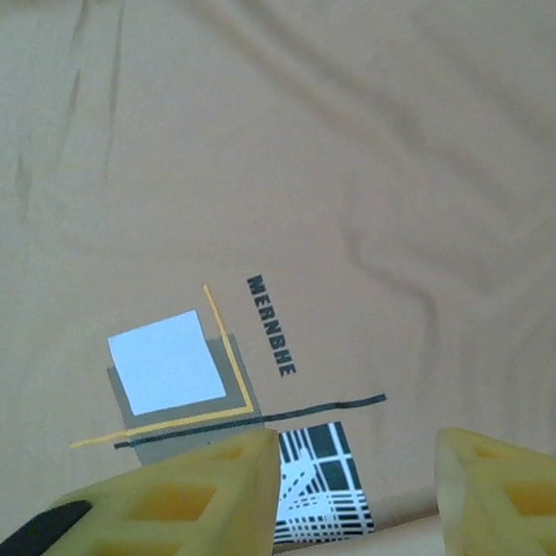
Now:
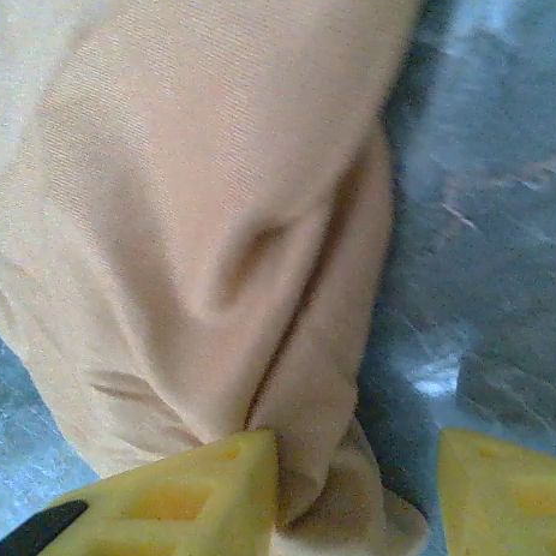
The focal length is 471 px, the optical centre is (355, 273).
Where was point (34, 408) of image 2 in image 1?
hidden
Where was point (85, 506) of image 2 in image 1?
on the gripper
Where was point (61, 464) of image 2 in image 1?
out of view
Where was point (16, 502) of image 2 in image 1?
out of view
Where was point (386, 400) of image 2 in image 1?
hidden
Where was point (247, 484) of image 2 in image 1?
on the gripper
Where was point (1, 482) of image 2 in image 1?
out of view
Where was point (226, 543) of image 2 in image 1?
on the gripper
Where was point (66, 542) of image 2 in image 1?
on the gripper
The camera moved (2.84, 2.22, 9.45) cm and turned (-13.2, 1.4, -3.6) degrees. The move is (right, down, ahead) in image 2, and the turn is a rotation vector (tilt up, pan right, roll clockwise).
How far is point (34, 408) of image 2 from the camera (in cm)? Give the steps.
Match in image 1: hidden, so can't triangulate
Depth ≈ 16.5 cm
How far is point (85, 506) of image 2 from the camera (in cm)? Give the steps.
Match in image 1: it moves with the camera, so can't triangulate
Depth ≈ 6.3 cm
